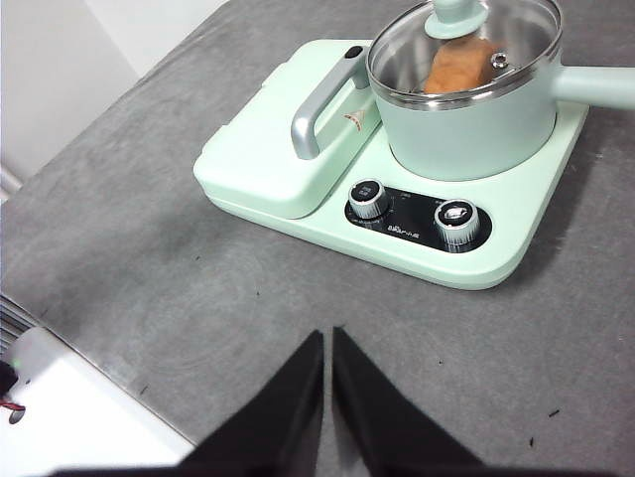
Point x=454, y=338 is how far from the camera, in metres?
0.369 m.
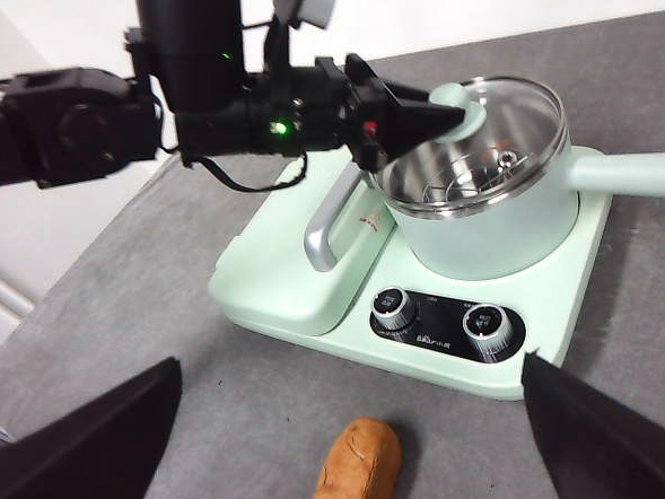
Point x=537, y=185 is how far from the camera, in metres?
0.361 m.
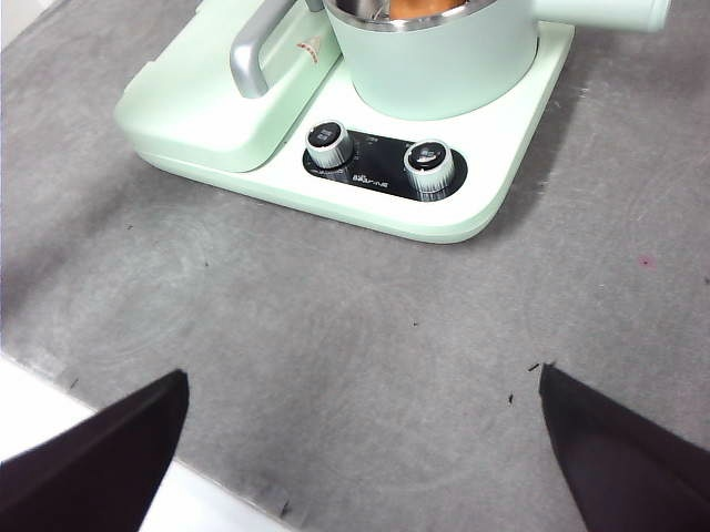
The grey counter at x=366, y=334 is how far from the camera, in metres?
0.369 m.
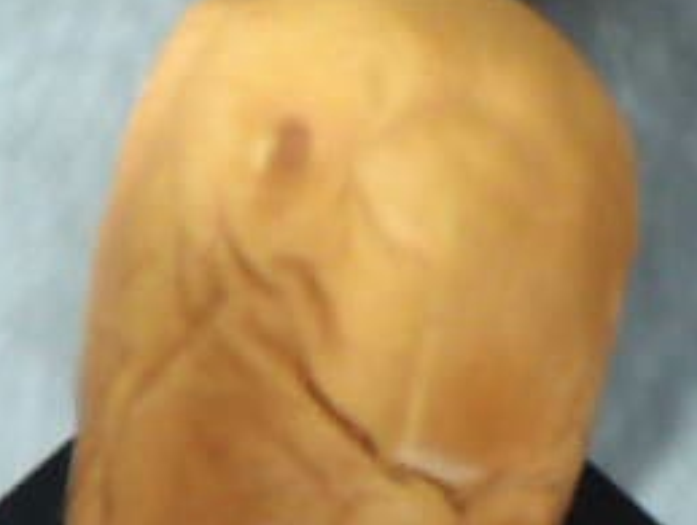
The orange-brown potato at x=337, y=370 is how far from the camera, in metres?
0.101 m.
